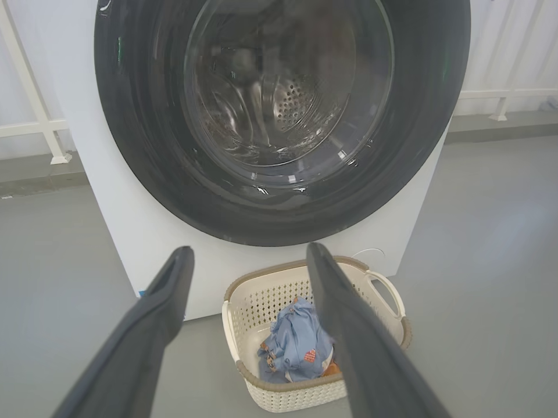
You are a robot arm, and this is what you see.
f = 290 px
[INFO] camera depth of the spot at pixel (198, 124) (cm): 38.8
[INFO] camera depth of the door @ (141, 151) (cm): 33.9
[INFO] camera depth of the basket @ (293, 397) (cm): 41.3
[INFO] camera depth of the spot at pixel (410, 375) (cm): 6.1
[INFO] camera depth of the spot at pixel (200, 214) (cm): 41.5
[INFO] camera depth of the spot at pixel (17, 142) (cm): 100.4
